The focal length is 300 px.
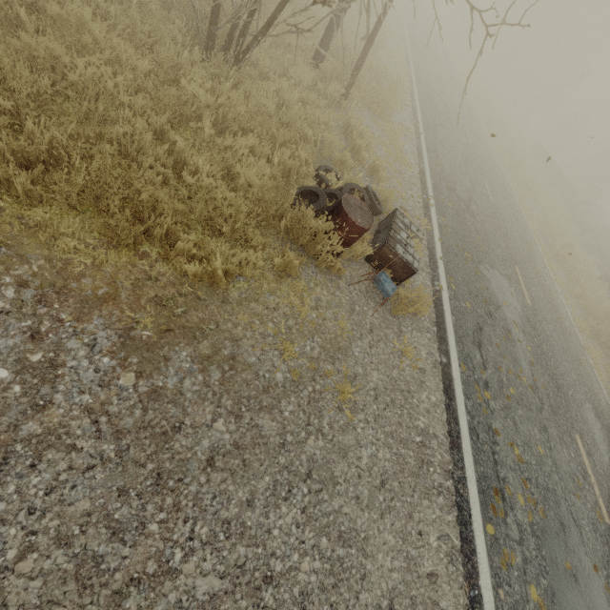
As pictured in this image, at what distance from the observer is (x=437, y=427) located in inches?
172

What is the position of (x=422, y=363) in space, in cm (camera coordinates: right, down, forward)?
(189, 94, 489)

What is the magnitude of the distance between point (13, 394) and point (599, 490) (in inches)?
350

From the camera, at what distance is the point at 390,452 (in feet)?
12.3

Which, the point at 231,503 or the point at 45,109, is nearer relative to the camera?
the point at 231,503

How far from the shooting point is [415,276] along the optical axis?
6051mm

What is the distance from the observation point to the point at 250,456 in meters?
2.82

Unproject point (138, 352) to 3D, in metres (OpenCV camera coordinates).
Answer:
(-1.56, 0.44, 2.87)

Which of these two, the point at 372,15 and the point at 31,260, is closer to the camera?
the point at 31,260

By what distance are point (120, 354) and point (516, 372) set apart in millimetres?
6821

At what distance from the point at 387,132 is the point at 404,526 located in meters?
9.51

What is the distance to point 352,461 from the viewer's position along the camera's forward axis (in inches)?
133

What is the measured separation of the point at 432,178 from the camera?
29.6 feet

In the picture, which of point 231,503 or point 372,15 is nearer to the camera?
point 231,503

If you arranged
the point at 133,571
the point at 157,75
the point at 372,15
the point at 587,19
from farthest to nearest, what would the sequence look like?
the point at 587,19, the point at 372,15, the point at 157,75, the point at 133,571

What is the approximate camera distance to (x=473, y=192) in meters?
10.6

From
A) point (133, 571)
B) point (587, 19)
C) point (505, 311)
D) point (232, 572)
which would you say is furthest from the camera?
point (587, 19)

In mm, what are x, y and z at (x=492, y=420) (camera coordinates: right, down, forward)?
(3020, 1867, 4918)

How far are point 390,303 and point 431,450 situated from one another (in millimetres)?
2269

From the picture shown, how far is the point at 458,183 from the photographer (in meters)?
10.1

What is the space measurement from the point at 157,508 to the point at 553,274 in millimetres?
16037
